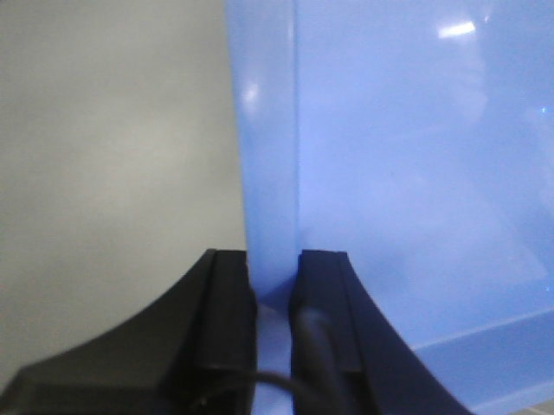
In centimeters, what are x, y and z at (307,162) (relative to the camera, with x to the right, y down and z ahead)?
(2.1, -1.4, 22.1)

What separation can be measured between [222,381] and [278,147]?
0.09 metres

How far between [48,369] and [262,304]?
2.07 inches

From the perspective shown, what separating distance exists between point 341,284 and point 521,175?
145mm

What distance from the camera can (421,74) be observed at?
0.20 meters

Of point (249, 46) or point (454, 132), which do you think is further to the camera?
point (454, 132)

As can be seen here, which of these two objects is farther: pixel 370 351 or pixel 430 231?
pixel 430 231

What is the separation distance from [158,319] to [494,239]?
0.596 feet

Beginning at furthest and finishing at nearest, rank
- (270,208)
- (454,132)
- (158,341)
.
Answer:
(454,132), (270,208), (158,341)

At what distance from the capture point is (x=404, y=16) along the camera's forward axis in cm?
20.1

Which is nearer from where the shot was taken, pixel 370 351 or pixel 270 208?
pixel 370 351

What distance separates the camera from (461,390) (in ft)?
0.68

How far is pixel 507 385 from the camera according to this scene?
20.1 cm

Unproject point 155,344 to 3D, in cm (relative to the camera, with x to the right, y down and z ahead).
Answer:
(-1.8, 2.6, 7.1)

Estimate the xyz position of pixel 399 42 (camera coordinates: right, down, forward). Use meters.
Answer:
(0.063, -0.069, 0.204)

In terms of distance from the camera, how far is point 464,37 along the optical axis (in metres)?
0.19

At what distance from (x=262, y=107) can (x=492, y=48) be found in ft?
0.37

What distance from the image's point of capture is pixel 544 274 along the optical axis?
0.22 metres

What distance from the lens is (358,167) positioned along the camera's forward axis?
0.21 m

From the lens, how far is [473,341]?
22.1 centimetres

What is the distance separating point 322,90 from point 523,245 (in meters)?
0.13

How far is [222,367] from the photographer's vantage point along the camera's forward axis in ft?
0.25

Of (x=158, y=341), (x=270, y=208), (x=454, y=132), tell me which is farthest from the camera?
(x=454, y=132)
